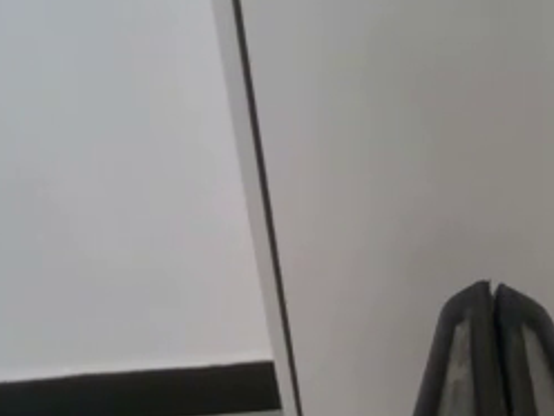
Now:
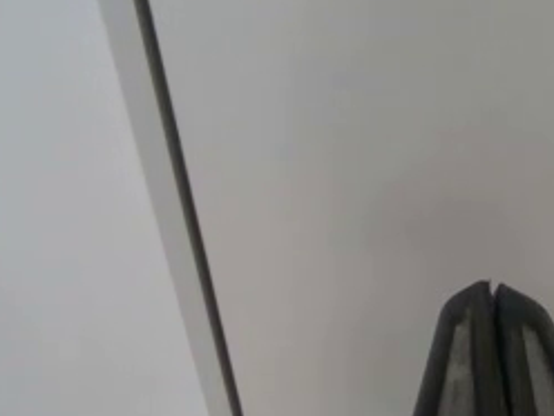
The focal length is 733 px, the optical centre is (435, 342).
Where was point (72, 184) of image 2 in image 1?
[122, 99]
